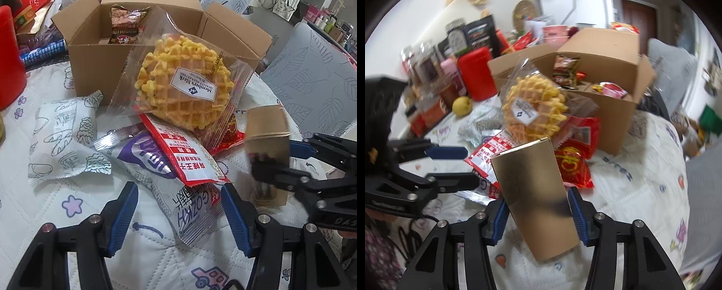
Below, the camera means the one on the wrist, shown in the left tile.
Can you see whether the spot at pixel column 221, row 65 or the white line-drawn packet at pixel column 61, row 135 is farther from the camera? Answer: the spot at pixel column 221, row 65
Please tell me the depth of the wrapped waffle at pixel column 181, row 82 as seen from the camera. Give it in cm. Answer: 13.5 cm
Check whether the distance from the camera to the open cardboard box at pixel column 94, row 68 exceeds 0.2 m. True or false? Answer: false
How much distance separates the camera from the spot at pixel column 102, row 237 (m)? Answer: 0.066 m
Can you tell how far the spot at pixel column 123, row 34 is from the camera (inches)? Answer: 9.6 in
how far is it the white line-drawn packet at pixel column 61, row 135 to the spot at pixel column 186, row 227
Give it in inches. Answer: 4.9 in
